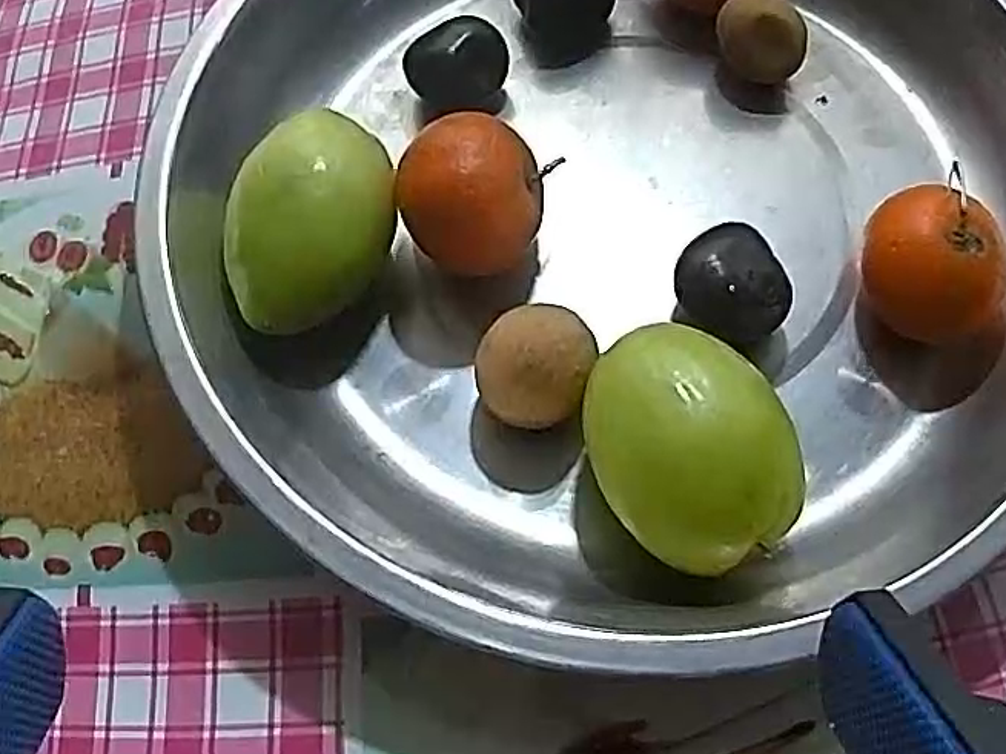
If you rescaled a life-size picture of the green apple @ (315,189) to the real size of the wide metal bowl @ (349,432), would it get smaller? no
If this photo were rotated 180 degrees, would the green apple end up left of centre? no
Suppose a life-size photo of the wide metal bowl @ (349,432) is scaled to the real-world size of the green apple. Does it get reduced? yes
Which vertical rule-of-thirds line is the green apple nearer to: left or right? left
